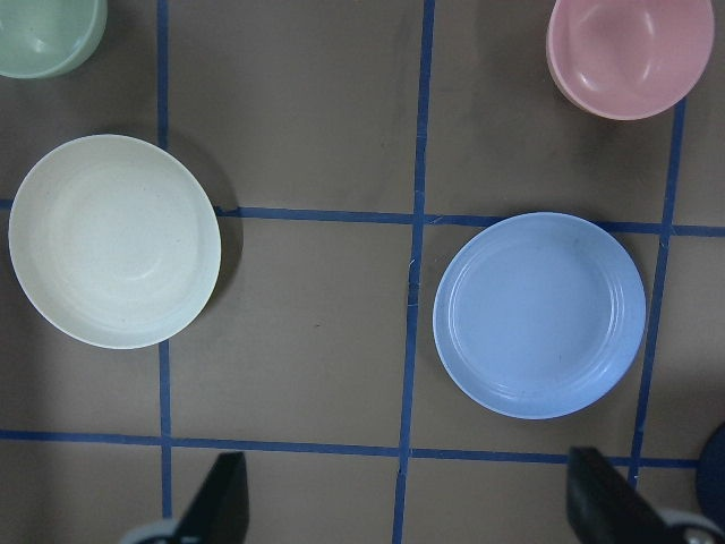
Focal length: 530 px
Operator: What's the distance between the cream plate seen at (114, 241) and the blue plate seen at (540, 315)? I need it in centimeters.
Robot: About 42.2 centimeters
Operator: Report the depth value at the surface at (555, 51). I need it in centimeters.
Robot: About 44.5 centimeters
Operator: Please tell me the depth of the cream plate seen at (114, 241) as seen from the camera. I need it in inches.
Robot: About 20.1 inches
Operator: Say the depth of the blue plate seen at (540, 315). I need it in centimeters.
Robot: About 52.0 centimeters
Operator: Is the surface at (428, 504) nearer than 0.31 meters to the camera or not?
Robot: No
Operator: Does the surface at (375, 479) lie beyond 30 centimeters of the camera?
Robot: Yes
